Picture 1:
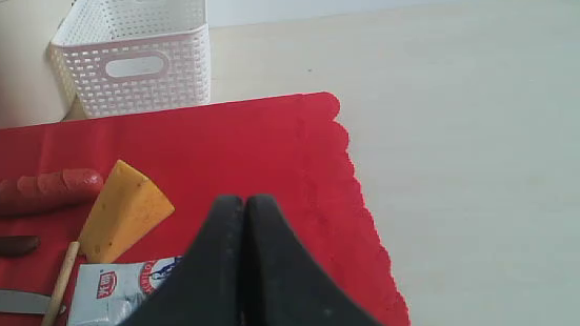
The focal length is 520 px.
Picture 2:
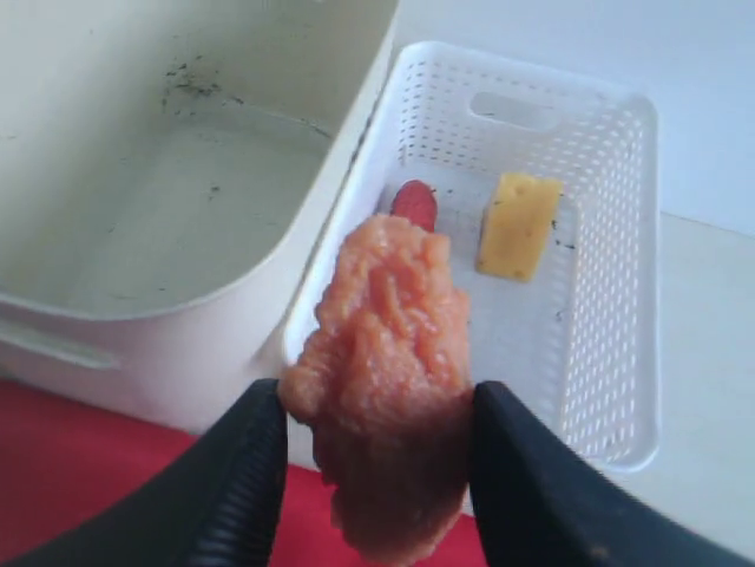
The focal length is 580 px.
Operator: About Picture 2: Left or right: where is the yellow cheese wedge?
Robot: right
